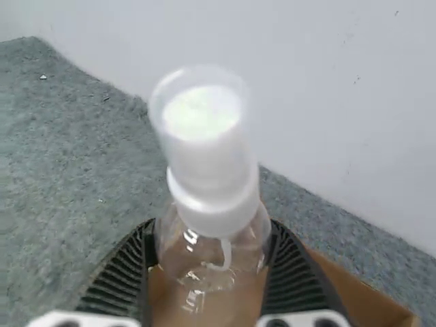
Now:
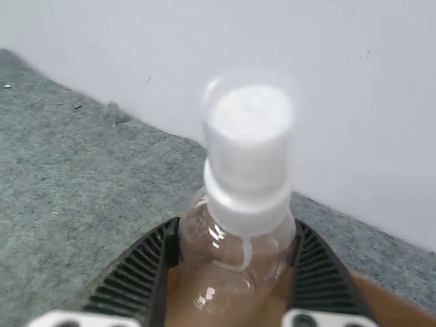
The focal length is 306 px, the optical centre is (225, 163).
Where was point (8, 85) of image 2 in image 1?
[44, 76]
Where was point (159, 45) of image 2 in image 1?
[179, 53]
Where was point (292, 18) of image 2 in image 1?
[296, 47]
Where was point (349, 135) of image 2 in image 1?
[339, 145]
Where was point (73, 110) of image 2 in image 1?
[103, 101]
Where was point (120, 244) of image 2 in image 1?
hidden
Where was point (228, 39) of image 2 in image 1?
[241, 56]
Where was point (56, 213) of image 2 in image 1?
[100, 201]
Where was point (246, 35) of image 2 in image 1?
[256, 55]
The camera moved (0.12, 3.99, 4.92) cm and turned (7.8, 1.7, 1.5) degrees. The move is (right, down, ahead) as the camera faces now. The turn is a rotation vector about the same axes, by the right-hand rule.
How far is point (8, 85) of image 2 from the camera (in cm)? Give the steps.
Same point in image 1: (44, 76)
Lens distortion: small
Corrected for the turn = (44, 76) rotated by (-7.8, -1.7, -1.5) degrees = (35, 123)
Shift in y = 123 - 85 = 38 px
Pixels from centre = 123 - 163 = -40 px
Depth = (focal length * move down - pixels from centre * move ahead) / shift = (306 * 3.99 - (-40) * 4.92) / 38 = (1220.94 - (-196.8)) / 38 = 1417.74 / 38 = 37.3 cm
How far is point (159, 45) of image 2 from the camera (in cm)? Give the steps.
Same point in image 1: (179, 53)
Lens distortion: small
Corrected for the turn = (179, 53) rotated by (-7.8, -1.7, -1.5) degrees = (169, 99)
Shift in y = 99 - 45 = 54 px
Pixels from centre = 99 - 163 = -64 px
Depth = (focal length * move down - pixels from centre * move ahead) / shift = (306 * 3.99 - (-64) * 4.92) / 54 = (1220.94 - (-314.88)) / 54 = 1535.82 / 54 = 28.4 cm
